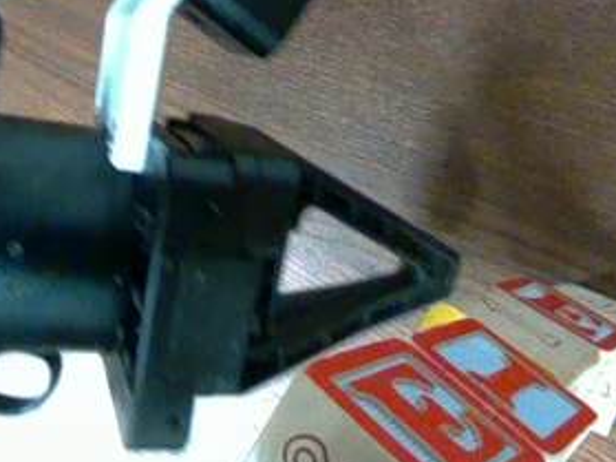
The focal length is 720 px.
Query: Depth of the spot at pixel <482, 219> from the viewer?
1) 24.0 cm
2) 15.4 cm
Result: 1) 24.0 cm
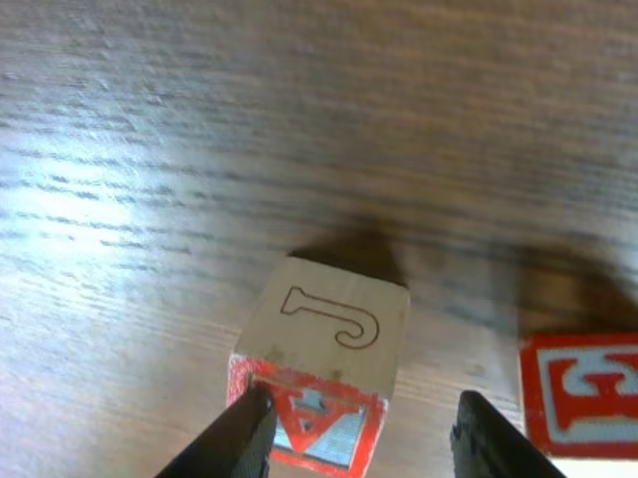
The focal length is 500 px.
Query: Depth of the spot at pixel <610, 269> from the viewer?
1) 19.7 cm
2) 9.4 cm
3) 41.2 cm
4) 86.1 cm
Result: 2) 9.4 cm
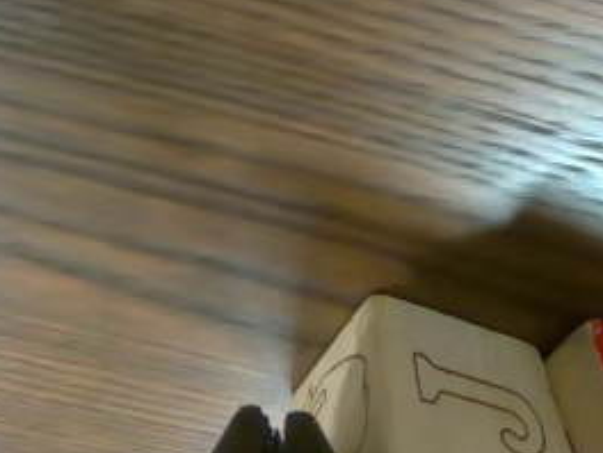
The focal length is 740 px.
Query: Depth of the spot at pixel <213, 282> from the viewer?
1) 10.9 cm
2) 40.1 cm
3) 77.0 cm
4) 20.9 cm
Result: 1) 10.9 cm
